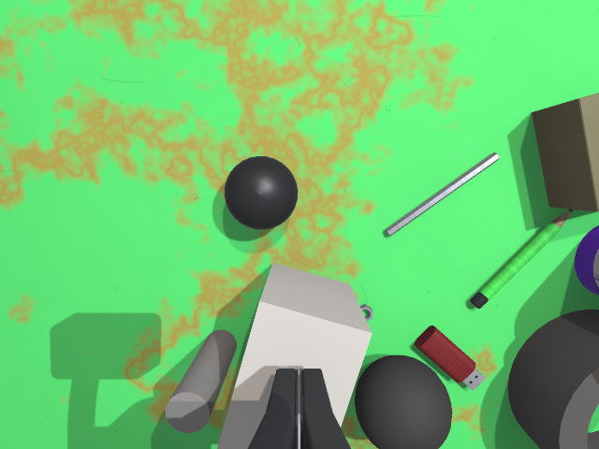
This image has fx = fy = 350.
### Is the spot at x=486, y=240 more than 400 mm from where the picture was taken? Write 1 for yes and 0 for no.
0

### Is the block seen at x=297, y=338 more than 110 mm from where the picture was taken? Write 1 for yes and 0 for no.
1

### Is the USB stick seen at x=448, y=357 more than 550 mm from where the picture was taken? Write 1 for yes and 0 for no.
0

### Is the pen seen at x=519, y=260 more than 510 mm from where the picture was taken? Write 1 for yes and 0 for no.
0

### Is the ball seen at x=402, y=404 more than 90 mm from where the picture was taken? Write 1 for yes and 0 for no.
1

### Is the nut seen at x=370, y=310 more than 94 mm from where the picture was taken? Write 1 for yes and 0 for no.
1

